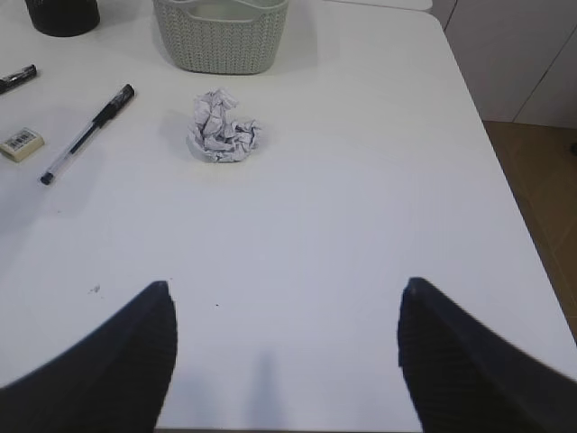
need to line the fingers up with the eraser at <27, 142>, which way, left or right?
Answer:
From what I can see, left.
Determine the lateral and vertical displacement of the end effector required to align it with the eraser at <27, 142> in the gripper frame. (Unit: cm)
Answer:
Shift 23.7cm to the left and 5.1cm down.
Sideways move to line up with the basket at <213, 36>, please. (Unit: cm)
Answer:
That's 7.1cm to the left.
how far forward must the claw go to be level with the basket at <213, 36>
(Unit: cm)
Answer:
About 41.2cm.
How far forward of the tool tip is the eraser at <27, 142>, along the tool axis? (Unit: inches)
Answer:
That'd be 12.2in.
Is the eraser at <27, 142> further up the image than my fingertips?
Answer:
Yes.
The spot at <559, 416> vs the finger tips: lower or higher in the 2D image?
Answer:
The spot at <559, 416> is lower in the 2D image.
